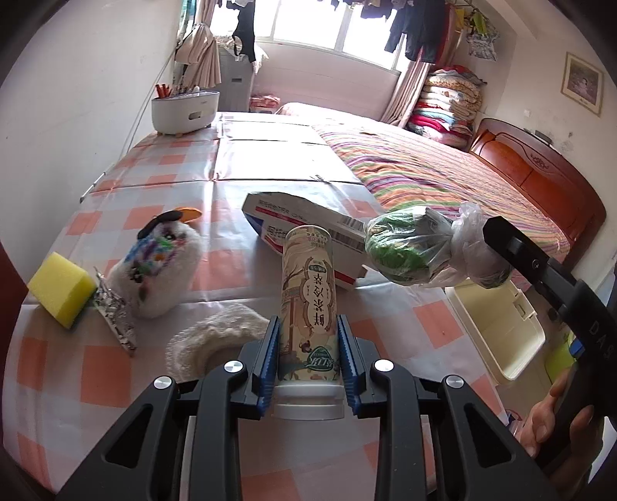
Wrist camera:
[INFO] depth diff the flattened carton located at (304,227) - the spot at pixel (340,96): -215.2 cm
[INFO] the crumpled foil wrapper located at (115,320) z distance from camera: 14.8 cm
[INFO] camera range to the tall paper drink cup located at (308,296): 11.1 cm
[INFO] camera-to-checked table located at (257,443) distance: 12.7 cm
